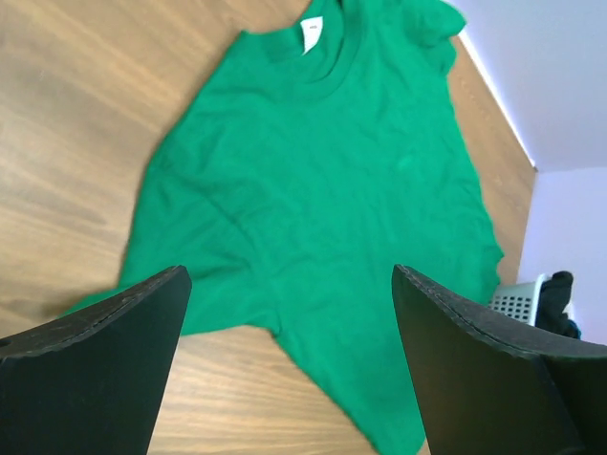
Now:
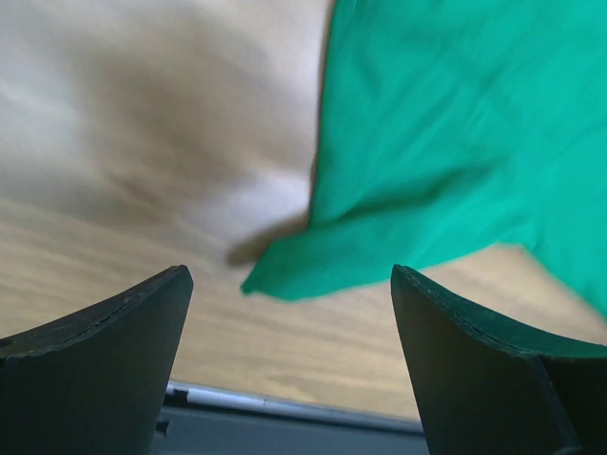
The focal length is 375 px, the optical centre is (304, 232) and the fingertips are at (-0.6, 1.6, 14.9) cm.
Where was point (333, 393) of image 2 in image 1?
out of view
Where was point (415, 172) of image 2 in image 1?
[192, 261]
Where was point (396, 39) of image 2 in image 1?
[179, 184]
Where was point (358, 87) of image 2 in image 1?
[158, 204]
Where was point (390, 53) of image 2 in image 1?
[176, 190]
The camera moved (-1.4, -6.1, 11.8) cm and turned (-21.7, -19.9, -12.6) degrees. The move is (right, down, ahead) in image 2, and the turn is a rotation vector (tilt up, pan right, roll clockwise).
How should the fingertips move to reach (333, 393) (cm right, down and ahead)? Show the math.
Match in image 1: out of view, so can't triangulate
Depth by eye ≈ 26.9 cm
Right of the camera = (x - centre x) * depth / focal length = (333 - 304) * 26.9 / 375 = 2.1 cm
Down from the camera = (y - centre y) * depth / focal length = (393 - 232) * 26.9 / 375 = 11.5 cm
From the fingertips = (right, down, depth) - fingertips = (2.1, 11.5, 26.9) - (-0.6, 1.6, 14.9) = (2.7, 9.9, 12.0) cm
Between the fingers? no
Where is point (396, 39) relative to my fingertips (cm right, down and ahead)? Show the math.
Match in image 1: (179, 184)
Lens distortion: small
Without the rotation = (179, 184) rotated by (21.7, 19.9, 12.6) degrees = (338, 16)
Disparity in x = 338 - 396 = -58 px
Pixels from centre = 338 - 304 = 34 px
Depth = (focal length * move right - pixels from centre * move ahead) / disparity = (375 * (-1.4) - 34 * 11.8) / (-58) = (-525 - 401.2) / (-58) = -926.2 / (-58) = 16.0 cm
Right of the camera = (x - centre x) * depth / focal length = (396 - 304) * 16.0 / 375 = 3.9 cm
Down from the camera = (y - centre y) * depth / focal length = (39 - 232) * 16.0 / 375 = -8.2 cm
From the fingertips = (right, down, depth) - fingertips = (3.9, -8.2, 16.0) - (-0.6, 1.6, 14.9) = (4.5, -9.8, 1.1) cm
Between the fingers? no
